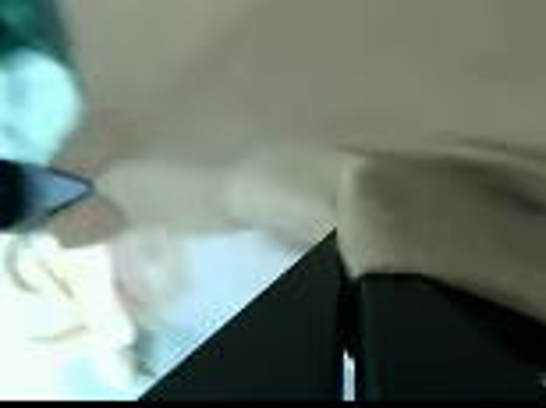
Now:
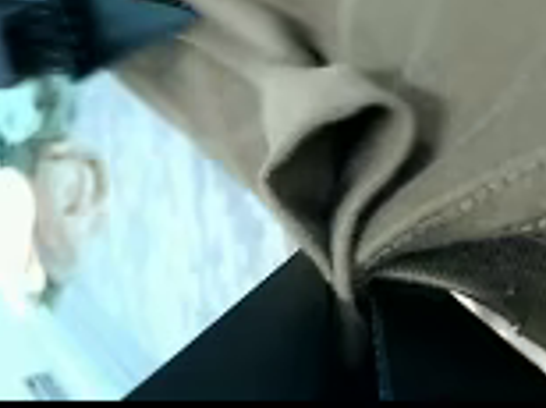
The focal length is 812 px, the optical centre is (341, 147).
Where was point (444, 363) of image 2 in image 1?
on the gripper
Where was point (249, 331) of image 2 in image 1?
on the gripper
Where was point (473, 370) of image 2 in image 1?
on the gripper
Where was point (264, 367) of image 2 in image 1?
on the gripper
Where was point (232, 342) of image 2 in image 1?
on the gripper
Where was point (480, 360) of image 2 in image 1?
on the gripper
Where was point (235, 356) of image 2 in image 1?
on the gripper
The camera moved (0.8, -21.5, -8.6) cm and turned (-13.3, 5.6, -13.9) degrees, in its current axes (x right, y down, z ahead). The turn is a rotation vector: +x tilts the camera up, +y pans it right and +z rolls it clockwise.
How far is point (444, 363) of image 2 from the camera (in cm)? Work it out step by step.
In image 1: it moves with the camera, so can't triangulate
Estimated depth ≈ 13.1 cm
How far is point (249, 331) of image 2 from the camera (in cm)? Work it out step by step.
In image 1: it moves with the camera, so can't triangulate
Estimated depth ≈ 14.2 cm
